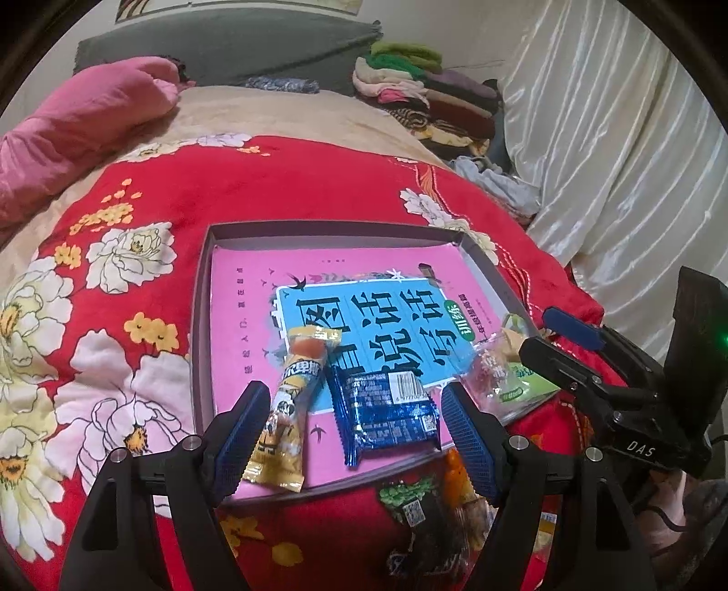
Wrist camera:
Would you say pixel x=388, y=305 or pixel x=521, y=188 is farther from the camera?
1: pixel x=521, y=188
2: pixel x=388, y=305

1

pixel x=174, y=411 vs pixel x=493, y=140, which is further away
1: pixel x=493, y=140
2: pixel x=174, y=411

1

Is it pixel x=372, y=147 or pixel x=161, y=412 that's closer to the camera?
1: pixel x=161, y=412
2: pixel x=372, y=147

1

